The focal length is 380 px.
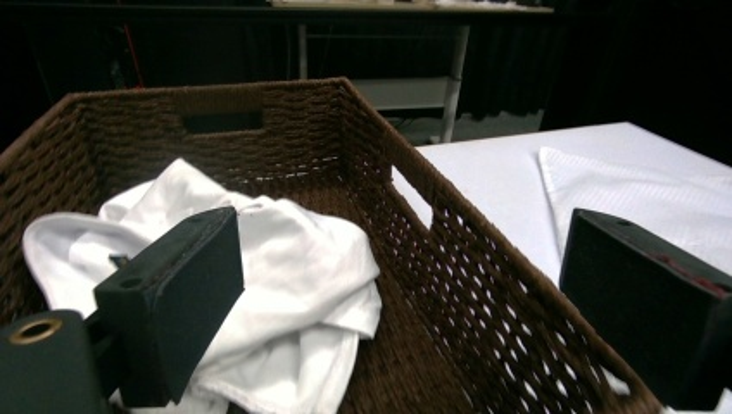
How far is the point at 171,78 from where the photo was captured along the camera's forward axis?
5.246 feet

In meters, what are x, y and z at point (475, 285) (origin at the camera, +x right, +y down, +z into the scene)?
(0.064, 0.046, 0.219)

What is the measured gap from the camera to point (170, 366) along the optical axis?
0.066 metres

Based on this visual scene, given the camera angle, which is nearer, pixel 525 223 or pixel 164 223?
pixel 164 223

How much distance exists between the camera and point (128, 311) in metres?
0.061

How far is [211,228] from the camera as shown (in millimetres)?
86

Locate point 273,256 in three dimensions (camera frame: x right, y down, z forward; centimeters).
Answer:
(-6.2, 3.2, 24.9)

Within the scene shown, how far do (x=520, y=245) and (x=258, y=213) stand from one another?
0.260 meters

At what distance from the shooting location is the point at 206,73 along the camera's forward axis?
152.0 cm

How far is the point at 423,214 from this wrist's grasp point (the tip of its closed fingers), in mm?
302

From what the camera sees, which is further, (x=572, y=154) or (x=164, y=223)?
(x=572, y=154)

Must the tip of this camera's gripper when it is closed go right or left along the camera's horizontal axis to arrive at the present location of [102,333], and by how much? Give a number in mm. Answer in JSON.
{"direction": "left", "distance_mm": 53}

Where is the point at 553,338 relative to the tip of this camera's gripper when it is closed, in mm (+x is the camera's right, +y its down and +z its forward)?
(74, 52, 54)

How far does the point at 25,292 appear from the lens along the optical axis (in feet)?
0.756

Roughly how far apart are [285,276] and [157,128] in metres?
0.233

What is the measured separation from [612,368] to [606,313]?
8.2 cm

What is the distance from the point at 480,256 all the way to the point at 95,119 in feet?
1.183

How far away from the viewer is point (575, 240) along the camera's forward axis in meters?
0.089

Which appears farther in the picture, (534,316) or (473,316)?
(473,316)

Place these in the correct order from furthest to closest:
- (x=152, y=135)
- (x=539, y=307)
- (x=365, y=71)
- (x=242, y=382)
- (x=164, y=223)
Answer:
(x=365, y=71)
(x=152, y=135)
(x=164, y=223)
(x=242, y=382)
(x=539, y=307)

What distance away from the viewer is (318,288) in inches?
9.35

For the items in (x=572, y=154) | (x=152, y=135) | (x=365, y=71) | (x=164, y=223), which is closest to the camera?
(x=164, y=223)

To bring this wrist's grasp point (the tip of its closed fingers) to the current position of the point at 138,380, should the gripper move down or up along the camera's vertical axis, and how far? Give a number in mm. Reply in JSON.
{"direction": "down", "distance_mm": 23}

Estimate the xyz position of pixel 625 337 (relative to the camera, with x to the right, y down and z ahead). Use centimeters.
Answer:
(5.4, 2.7, 7.7)

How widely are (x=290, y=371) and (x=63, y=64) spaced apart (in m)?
1.314

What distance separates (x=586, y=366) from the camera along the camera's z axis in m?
0.153

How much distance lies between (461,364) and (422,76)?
1.735 m
